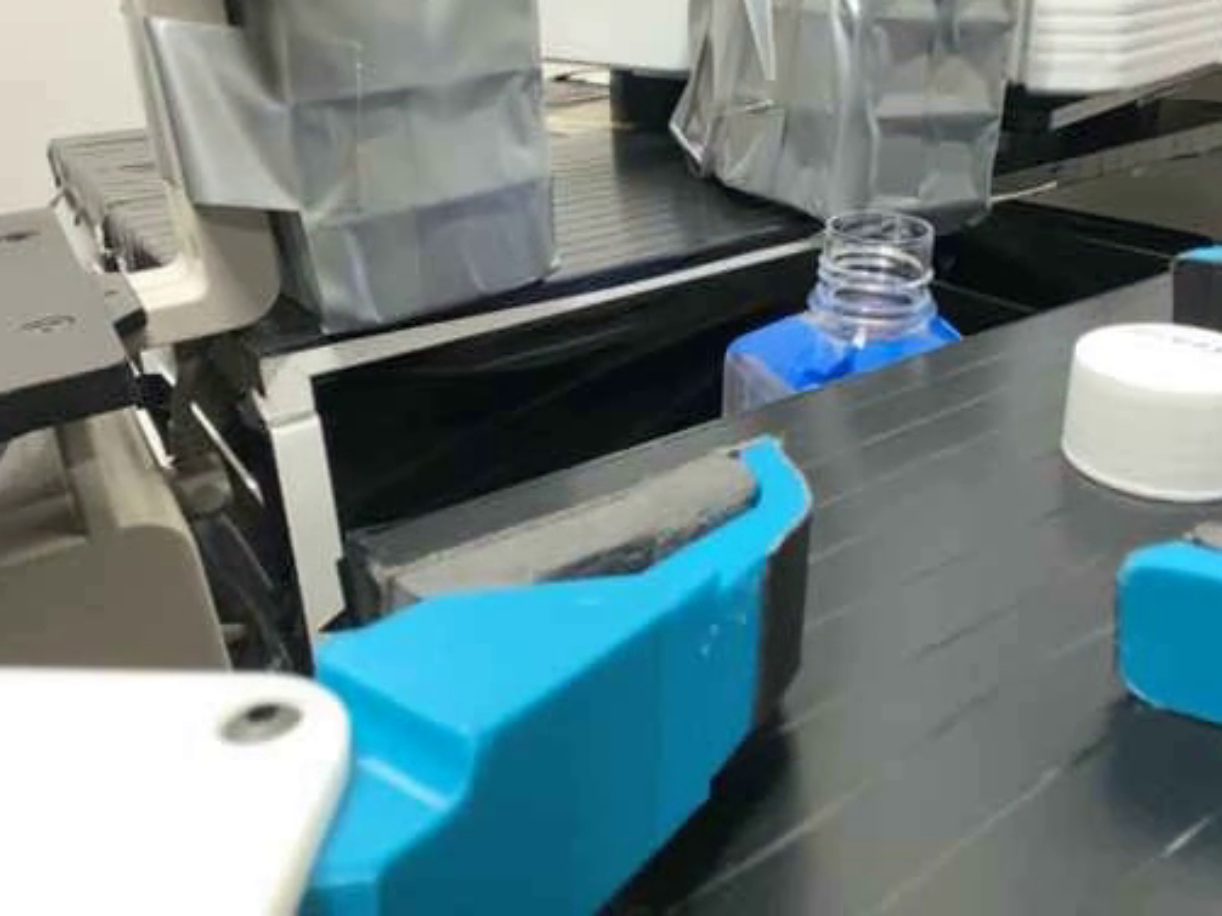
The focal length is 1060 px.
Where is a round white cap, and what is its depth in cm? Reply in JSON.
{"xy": [1169, 399], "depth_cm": 21.3}
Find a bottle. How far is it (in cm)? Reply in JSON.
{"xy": [873, 319], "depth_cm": 31.2}
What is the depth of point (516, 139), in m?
0.35
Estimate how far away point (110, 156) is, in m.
0.69
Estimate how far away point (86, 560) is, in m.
0.30
